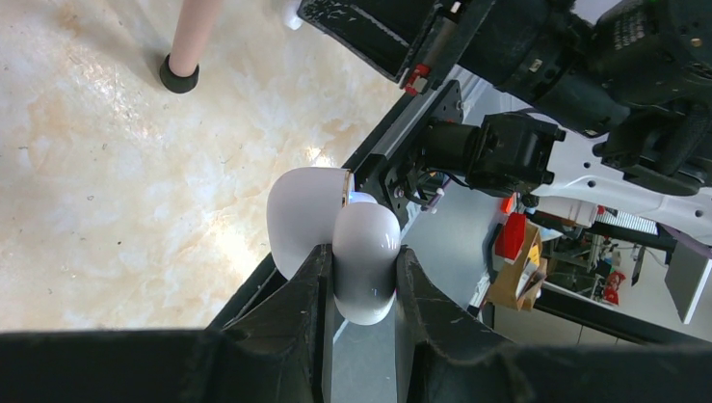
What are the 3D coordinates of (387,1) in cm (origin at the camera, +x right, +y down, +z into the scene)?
(1.9, -11.7, 24.3)

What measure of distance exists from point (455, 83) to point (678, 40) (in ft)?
1.300

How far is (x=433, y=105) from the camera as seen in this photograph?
0.517 m

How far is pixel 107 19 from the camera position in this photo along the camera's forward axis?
21.2 centimetres

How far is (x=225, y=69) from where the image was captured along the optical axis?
27.4cm

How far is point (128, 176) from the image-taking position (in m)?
0.240

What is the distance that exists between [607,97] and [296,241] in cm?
20.6

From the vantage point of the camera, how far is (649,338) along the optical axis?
364.0cm

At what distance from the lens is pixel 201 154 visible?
27.5 cm

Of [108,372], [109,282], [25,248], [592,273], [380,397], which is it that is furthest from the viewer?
[592,273]

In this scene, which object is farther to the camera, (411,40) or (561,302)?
(561,302)

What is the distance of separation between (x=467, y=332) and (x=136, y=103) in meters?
0.226

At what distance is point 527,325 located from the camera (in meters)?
4.413

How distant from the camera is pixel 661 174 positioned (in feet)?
0.827

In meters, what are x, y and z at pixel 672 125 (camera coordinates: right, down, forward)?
(0.182, -0.044, 0.234)

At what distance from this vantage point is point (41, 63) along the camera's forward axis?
19.4 centimetres

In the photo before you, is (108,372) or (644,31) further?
(644,31)

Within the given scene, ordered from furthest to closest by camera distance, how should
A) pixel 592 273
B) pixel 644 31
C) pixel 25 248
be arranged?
pixel 592 273 → pixel 25 248 → pixel 644 31

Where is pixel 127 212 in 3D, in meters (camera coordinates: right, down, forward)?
(-0.133, 0.007, 0.244)

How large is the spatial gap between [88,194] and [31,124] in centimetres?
4.3

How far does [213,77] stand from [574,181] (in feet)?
1.142

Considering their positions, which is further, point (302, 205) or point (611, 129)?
point (611, 129)

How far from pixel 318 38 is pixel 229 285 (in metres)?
0.208
